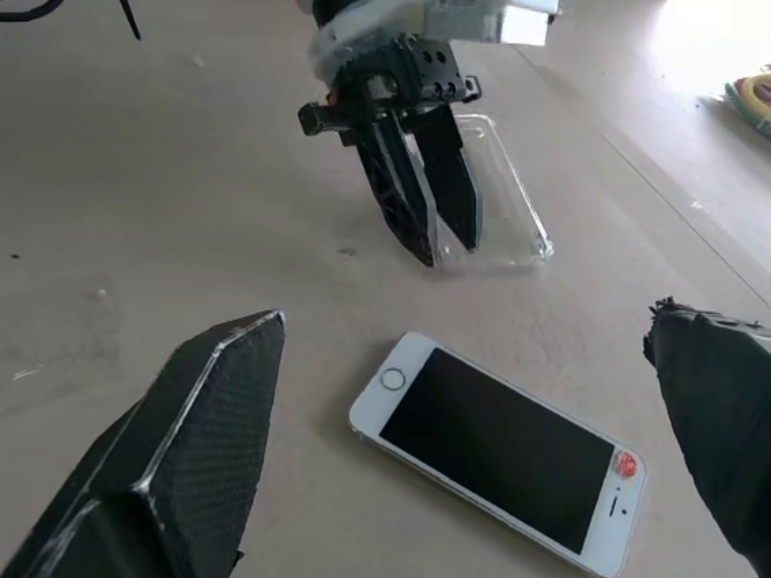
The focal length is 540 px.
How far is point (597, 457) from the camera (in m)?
0.222
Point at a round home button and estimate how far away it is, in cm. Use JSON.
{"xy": [392, 378], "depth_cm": 23.1}
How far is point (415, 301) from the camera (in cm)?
26.4
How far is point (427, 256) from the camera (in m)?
0.266
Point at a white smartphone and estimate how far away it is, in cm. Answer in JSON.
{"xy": [559, 480], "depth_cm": 21.4}
